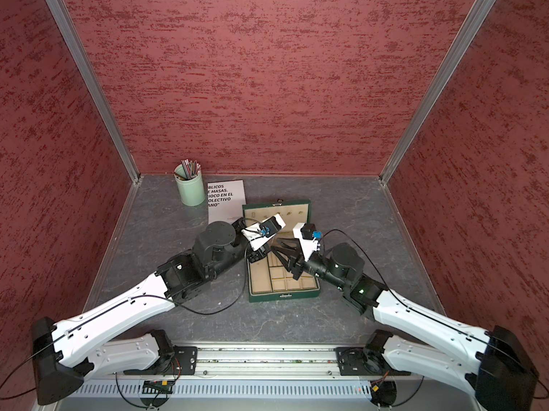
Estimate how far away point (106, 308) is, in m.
0.439
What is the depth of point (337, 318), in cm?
83.7
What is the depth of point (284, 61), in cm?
86.2
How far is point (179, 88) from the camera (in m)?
0.933
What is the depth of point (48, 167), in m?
0.730
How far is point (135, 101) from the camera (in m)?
0.982
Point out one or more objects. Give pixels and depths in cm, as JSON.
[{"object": "mint green pencil cup", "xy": [192, 192], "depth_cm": 108.7}, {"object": "coloured pencils bunch", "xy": [190, 169], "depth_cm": 106.3}]
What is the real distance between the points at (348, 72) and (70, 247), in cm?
107.7
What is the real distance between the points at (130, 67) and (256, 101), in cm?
44.8
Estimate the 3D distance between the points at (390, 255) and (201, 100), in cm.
90.9
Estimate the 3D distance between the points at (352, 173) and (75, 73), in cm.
118.7
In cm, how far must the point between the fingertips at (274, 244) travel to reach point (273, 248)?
2.2
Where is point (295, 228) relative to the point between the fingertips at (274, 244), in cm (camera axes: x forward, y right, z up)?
-8.8, 4.3, 5.4
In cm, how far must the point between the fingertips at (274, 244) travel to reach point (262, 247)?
16.1
